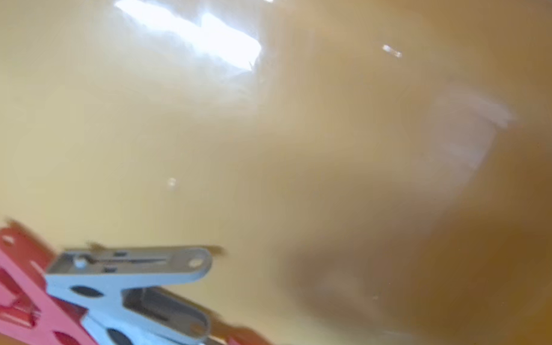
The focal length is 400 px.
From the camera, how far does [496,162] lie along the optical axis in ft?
0.41

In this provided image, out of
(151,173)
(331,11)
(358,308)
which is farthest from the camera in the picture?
(358,308)

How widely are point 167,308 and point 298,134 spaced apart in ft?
0.24

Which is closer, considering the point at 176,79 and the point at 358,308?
the point at 176,79

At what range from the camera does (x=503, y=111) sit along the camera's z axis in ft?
0.39

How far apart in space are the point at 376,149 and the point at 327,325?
6.4 centimetres

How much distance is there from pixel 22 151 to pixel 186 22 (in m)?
0.07

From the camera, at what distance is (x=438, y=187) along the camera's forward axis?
127 millimetres

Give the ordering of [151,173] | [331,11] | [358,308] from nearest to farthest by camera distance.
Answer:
[331,11] → [151,173] → [358,308]

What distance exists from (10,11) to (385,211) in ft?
0.40

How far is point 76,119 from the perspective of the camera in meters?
0.12

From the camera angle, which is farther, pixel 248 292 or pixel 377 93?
pixel 248 292

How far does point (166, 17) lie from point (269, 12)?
0.03m

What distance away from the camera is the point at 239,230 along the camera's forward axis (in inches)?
5.22

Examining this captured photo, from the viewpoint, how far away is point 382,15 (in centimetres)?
10.6

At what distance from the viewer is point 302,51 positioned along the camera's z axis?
109 millimetres

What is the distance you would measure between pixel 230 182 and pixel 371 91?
0.161 feet

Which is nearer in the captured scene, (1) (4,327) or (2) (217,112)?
(2) (217,112)

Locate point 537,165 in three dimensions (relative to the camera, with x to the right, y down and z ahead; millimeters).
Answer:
(77, -2, 125)

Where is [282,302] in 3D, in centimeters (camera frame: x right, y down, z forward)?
(0.2, 4.2, 14.4)

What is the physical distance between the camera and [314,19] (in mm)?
105

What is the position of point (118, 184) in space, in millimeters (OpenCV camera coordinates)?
(-51, 3, 127)

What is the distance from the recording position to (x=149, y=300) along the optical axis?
0.14 m
